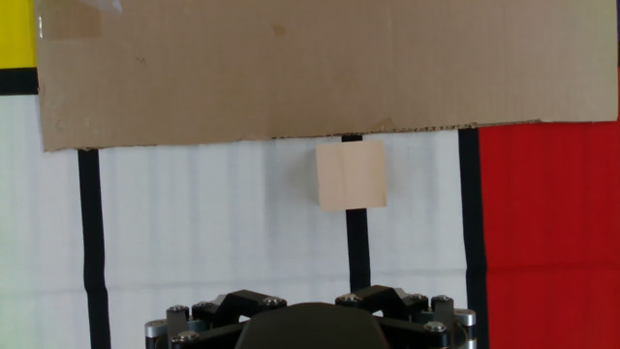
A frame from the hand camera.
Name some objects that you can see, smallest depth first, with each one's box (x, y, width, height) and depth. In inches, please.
wooden block: [317, 141, 70, 70], 15.4 in
brown cardboard sheet: [37, 0, 581, 150], 17.1 in

